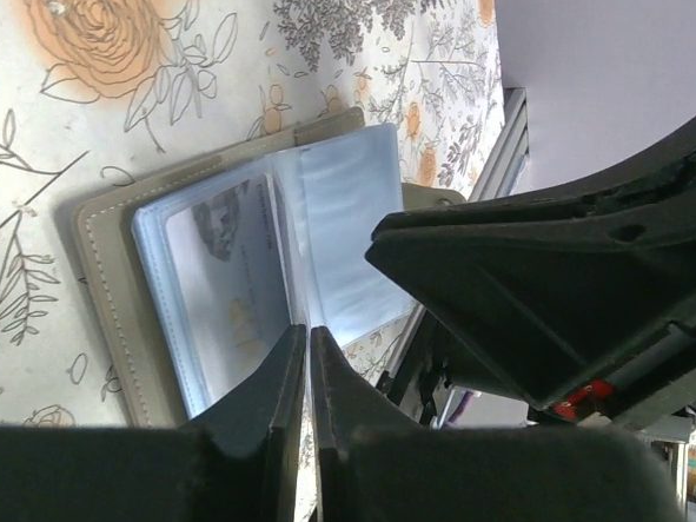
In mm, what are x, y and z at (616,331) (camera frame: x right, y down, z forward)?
(84, 22, 164)

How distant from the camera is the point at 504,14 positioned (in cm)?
49.2

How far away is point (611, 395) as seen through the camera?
0.171 m

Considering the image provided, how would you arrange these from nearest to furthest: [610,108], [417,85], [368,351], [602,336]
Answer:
1. [602,336]
2. [368,351]
3. [417,85]
4. [610,108]

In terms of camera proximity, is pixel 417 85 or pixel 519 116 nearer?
pixel 417 85

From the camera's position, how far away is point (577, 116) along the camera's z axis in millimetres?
538

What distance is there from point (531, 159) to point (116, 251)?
544 mm

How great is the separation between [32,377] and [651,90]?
55.2 cm

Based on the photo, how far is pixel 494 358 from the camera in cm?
18.0

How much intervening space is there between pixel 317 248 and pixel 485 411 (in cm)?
32.7

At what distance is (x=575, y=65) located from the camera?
1.646 feet

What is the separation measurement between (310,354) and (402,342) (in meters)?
0.218

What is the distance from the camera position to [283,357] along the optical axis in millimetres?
111

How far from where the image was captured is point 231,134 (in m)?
0.180

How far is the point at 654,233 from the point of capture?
0.146 m

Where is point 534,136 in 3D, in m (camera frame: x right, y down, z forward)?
(0.203, -0.137, 0.571)

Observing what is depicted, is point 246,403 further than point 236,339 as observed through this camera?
No

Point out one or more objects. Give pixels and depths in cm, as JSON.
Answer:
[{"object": "pale credit card", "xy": [220, 275], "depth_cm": 16.9}]
